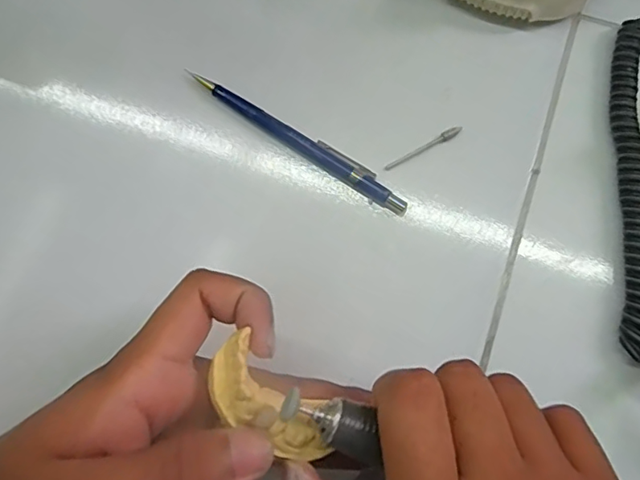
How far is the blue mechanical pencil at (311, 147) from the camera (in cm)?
27.8
